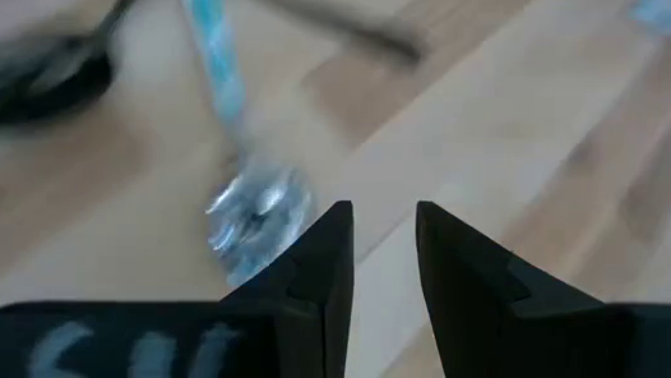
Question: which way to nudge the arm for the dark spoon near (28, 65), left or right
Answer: left

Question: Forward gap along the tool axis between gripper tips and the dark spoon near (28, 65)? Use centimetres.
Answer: 7.3 centimeters

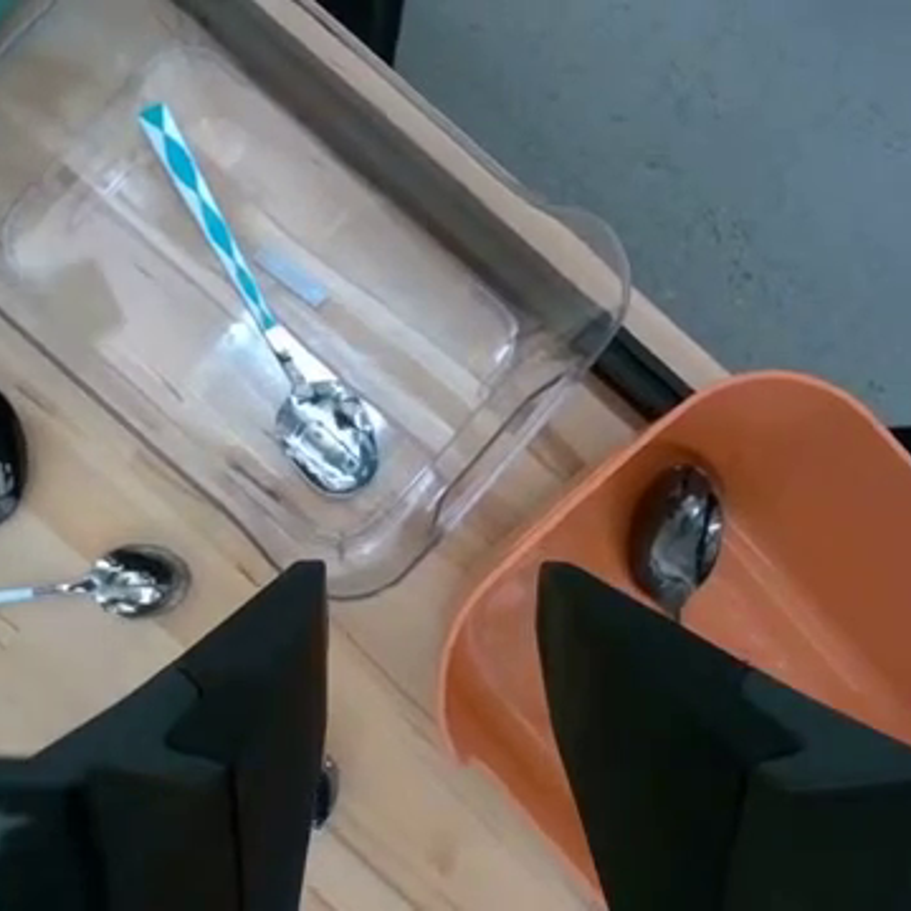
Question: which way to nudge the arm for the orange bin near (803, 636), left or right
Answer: right

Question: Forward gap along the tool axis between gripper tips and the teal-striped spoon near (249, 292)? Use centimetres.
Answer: 28.5 centimeters

